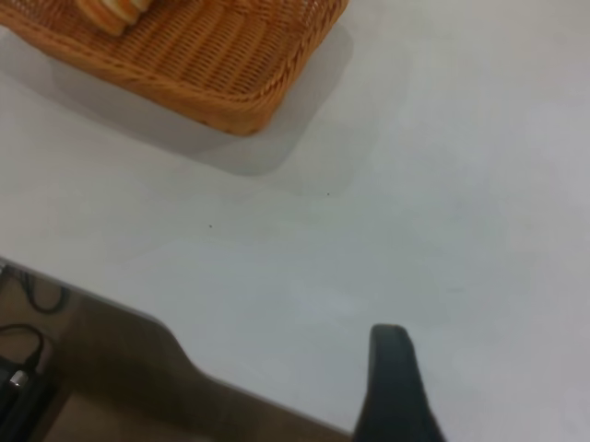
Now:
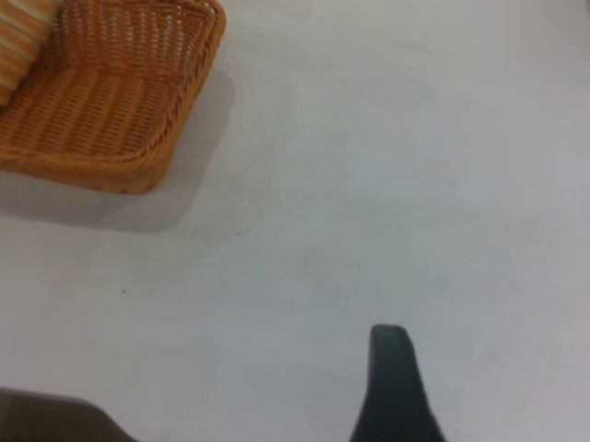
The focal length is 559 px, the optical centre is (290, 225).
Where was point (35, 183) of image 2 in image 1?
[147, 106]
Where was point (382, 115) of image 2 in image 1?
[501, 102]
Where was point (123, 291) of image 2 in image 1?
[210, 226]
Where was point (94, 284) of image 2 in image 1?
[184, 213]
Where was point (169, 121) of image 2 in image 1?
[287, 69]
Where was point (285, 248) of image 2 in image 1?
[372, 218]
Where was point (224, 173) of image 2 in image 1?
[326, 131]
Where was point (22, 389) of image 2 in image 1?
[103, 296]
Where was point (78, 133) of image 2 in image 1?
[195, 66]
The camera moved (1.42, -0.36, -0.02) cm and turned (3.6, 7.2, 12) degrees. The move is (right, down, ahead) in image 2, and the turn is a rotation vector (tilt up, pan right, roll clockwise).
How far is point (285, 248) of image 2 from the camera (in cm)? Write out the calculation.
In image 1: (372, 218)
Lens distortion: small
Without the rotation = (372, 218) rotated by (-3.6, -7.2, -12) degrees = (302, 243)
Shift in x = 302 − 285 = 17 px
Pixels from centre = 302 − 290 = 12 px
Depth = (focal length × move right − pixels from centre × move ahead) ÷ shift = (559 × 1.42 − 12 × (-0.02)) ÷ 17 = (793.78 − (-0.24)) ÷ 17 = 794.02 ÷ 17 = 46.7 cm
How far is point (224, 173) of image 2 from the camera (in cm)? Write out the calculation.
In image 1: (326, 131)
Lens distortion: small
Without the rotation = (326, 131) rotated by (-3.6, -7.2, -12) degrees = (240, 168)
Shift in x = 240 − 224 = 16 px
Pixels from centre = 240 − 290 = -50 px
Depth = (focal length × move right − pixels from centre × move ahead) ÷ shift = (559 × 1.42 − (-50) × (-0.02)) ÷ 16 = (793.78 − 1) ÷ 16 = 792.78 ÷ 16 = 49.5 cm
